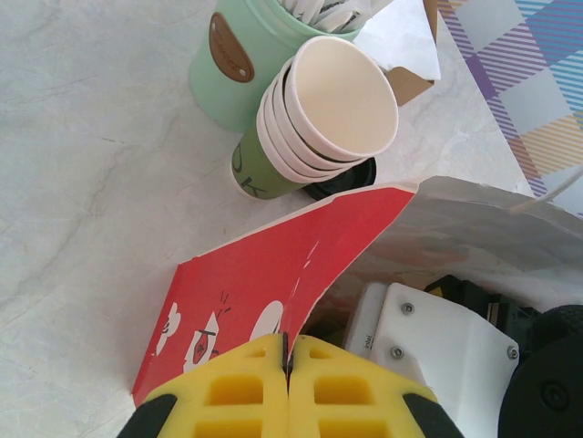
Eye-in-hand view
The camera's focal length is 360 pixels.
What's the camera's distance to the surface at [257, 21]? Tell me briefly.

Looks like 9.8 in.

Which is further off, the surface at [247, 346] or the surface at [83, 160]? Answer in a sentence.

The surface at [83, 160] is the farther one.

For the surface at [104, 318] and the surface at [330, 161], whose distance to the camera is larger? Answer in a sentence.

The surface at [104, 318] is more distant.

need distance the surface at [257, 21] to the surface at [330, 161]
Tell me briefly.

approx 4.4 in

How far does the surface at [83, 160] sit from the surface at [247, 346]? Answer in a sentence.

They're about 11.1 in apart.

